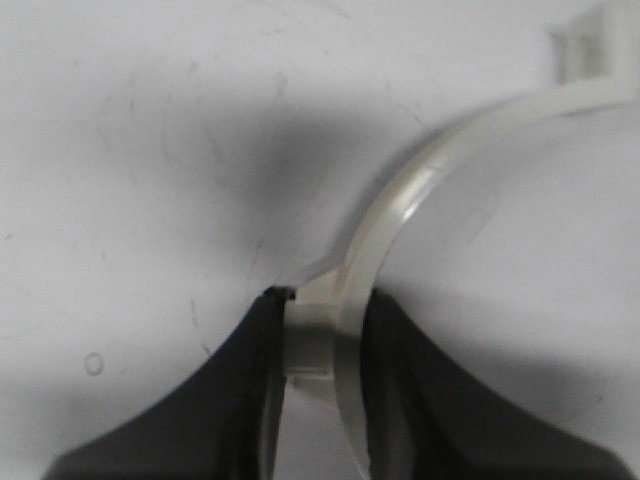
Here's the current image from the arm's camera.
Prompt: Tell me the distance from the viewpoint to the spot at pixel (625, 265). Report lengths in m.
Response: 0.130 m

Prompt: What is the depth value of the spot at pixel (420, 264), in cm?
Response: 12.7 cm

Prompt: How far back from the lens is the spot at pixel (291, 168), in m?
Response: 0.124 m

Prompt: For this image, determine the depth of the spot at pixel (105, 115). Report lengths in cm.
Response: 12.1 cm

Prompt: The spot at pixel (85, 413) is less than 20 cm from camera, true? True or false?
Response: True

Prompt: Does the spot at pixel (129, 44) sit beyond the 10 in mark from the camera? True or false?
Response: False

